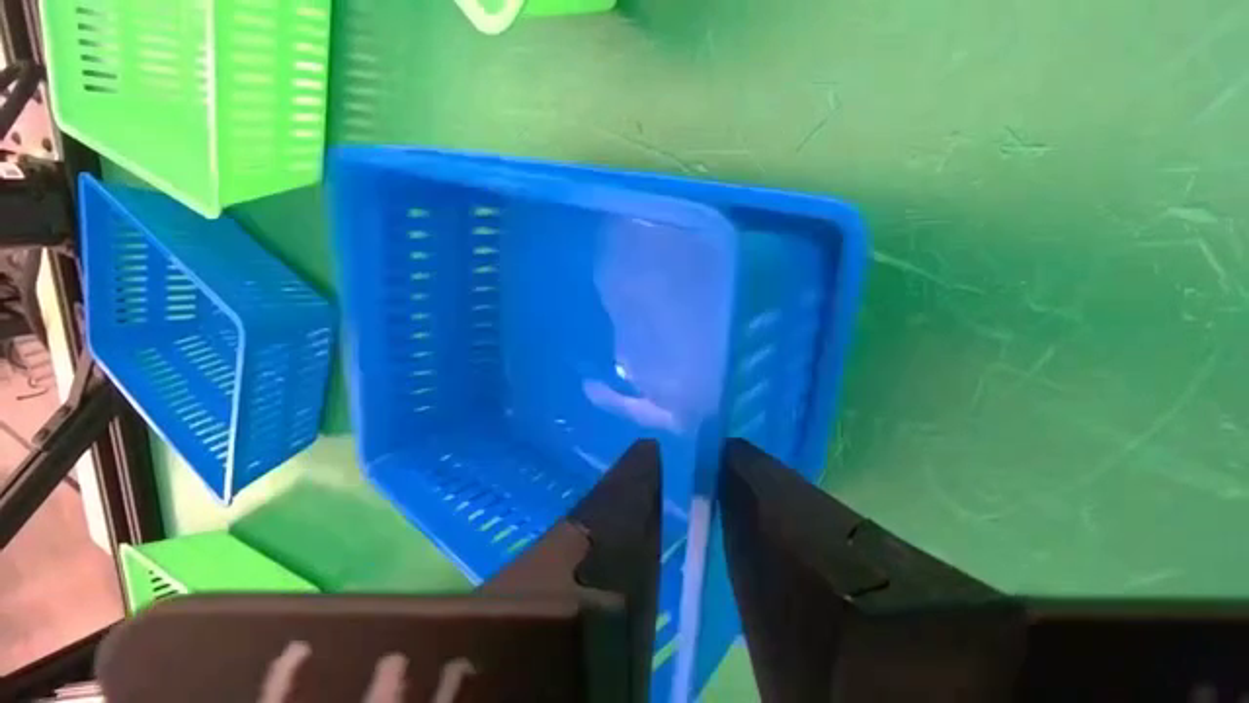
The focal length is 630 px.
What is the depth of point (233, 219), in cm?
34.5
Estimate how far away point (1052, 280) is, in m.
0.15
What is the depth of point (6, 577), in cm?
345.4
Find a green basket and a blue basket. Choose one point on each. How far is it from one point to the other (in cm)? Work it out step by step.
Green basket: at (188, 77), depth ≈ 33.7 cm
Blue basket: at (209, 325), depth ≈ 38.1 cm
Offset across the image ≈ 13.3 cm
Depth offset = 38.1 - 33.7 = 4.4 cm
Straight-line distance = √(offset across the image² + depth offset²) = √(13.3² + 4.4²) = 14.0 cm
